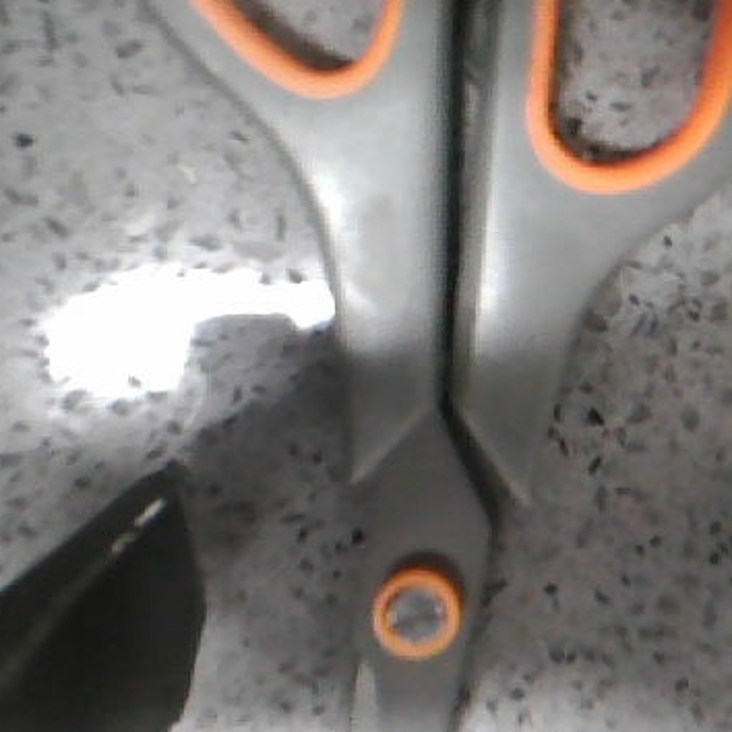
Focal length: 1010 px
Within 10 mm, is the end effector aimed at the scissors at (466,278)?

Nope.

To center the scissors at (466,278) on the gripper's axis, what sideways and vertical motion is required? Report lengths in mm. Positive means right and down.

-3, -27

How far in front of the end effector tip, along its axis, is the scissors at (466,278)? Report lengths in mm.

12

